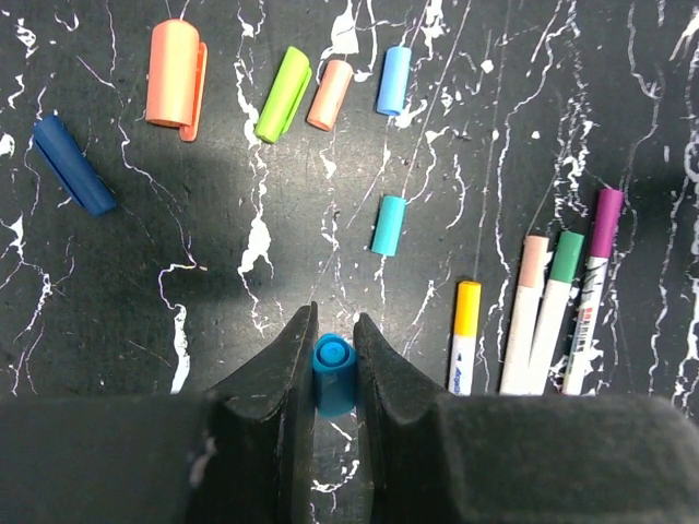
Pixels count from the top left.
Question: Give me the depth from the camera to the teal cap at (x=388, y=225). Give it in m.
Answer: 0.219

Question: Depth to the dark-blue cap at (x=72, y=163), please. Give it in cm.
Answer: 17.4

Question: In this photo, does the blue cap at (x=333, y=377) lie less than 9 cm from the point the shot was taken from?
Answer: No.

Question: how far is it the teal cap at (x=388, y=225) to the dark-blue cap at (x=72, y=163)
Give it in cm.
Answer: 14.3

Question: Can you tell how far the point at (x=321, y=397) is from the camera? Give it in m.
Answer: 0.121

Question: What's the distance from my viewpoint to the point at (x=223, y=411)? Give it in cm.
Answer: 4.0

